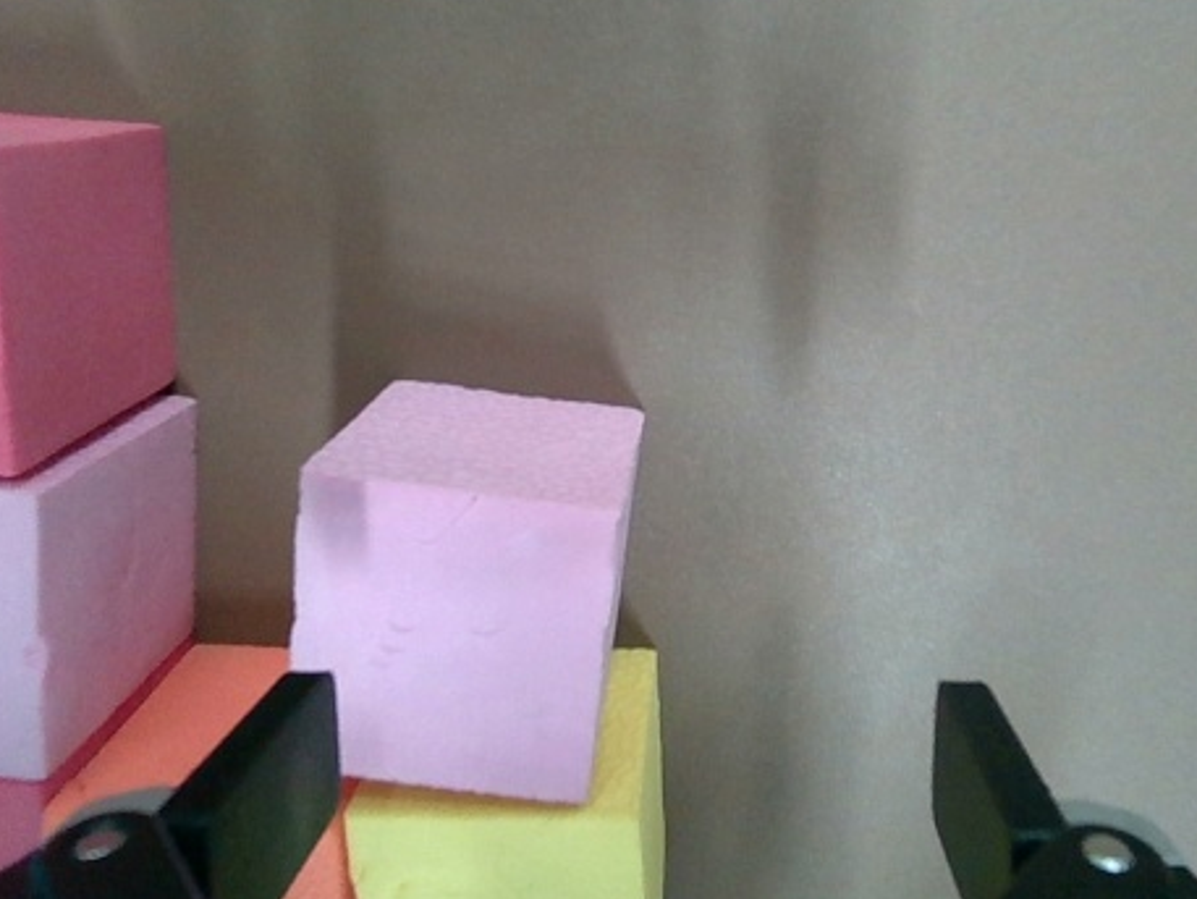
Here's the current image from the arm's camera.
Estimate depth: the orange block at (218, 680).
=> 9 inches
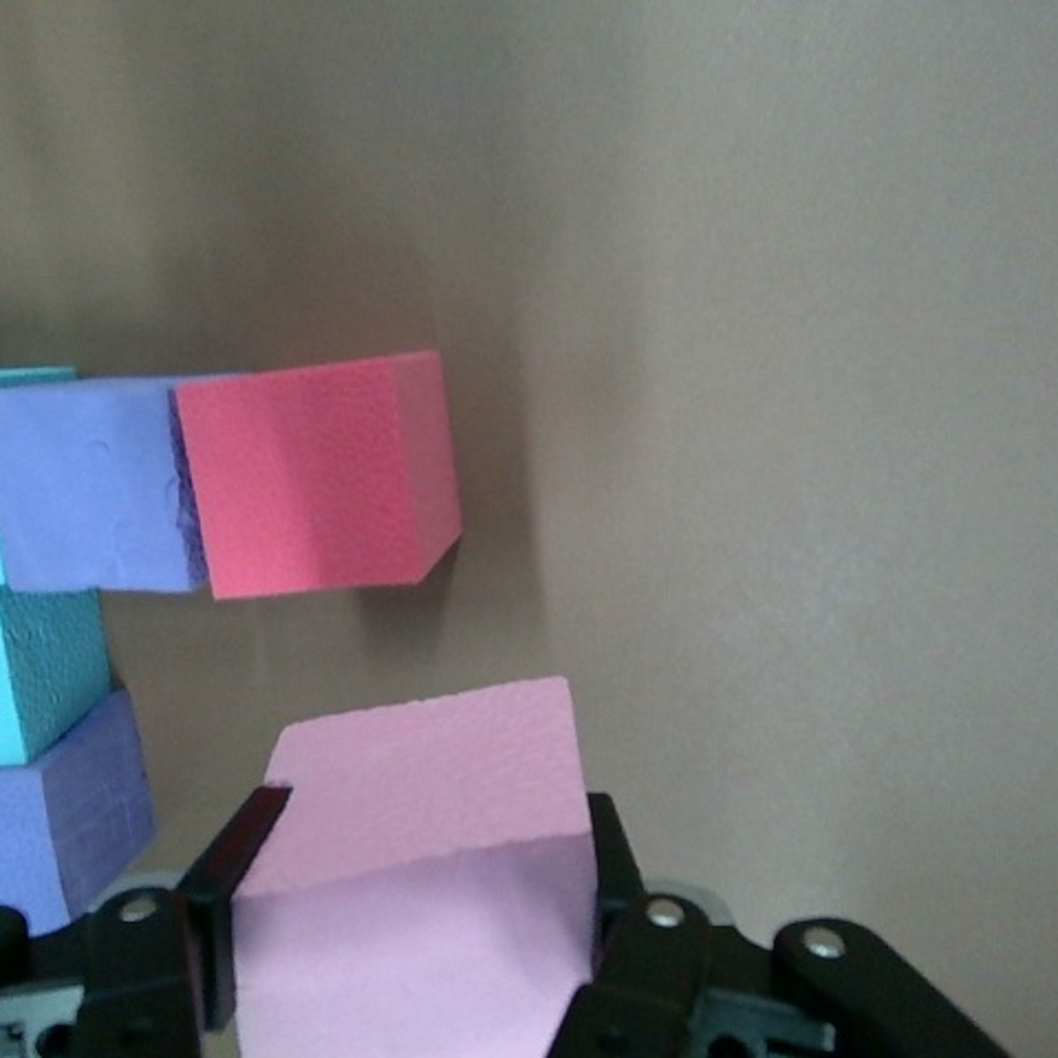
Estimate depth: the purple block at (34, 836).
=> 10 inches
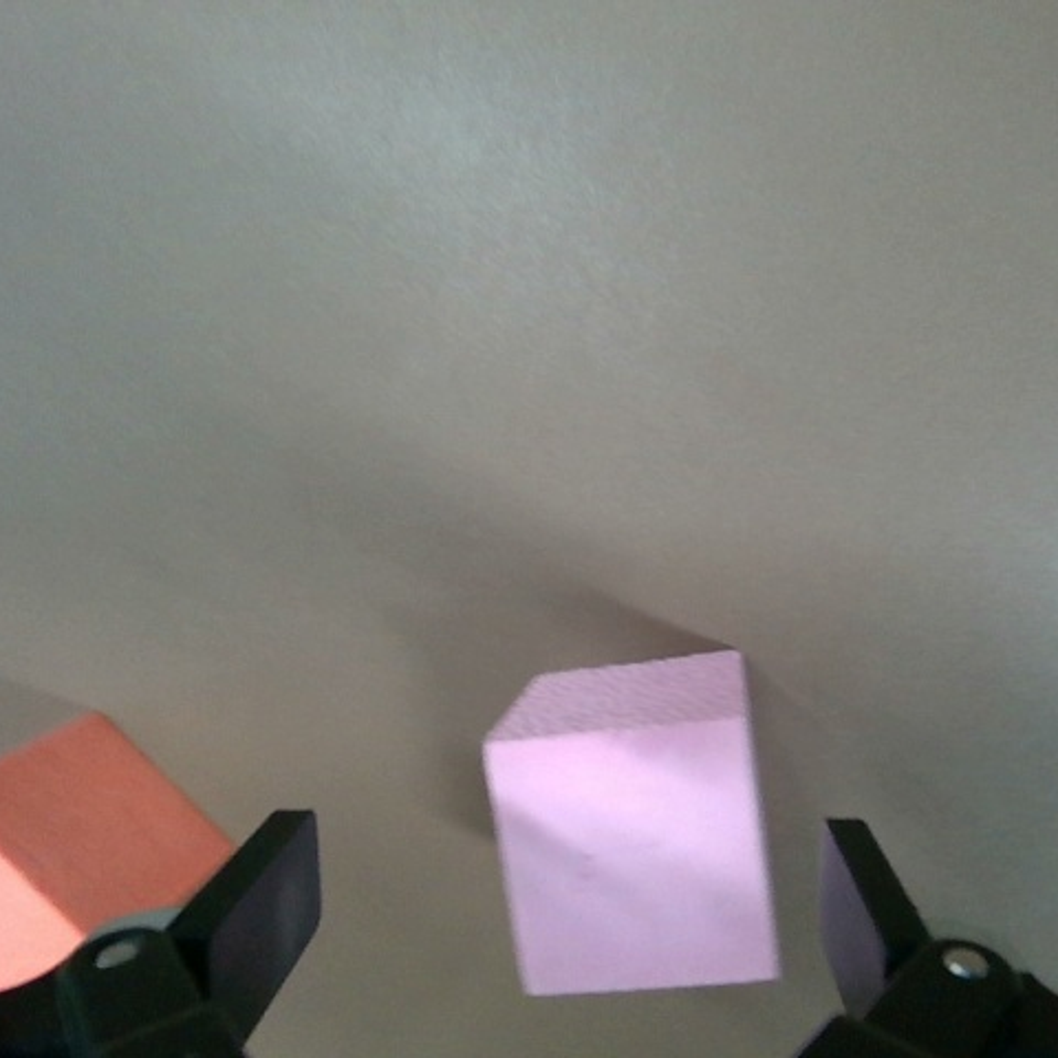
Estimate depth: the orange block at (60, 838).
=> 9 inches
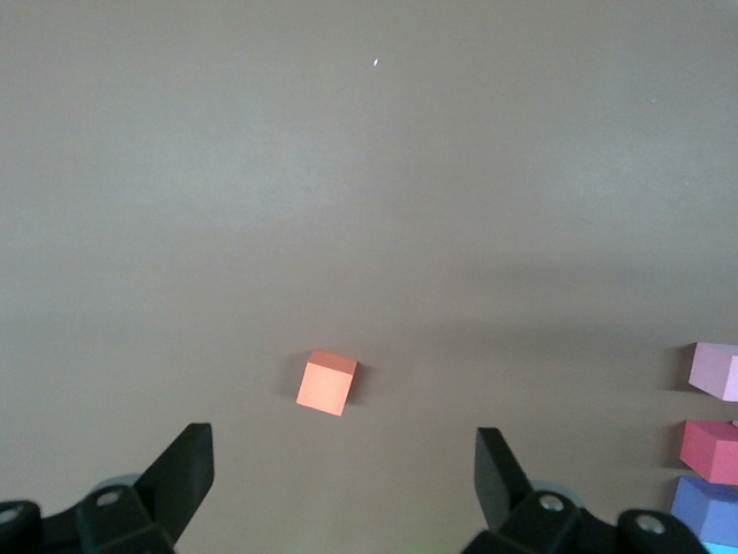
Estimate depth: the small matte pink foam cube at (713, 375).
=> 23 inches
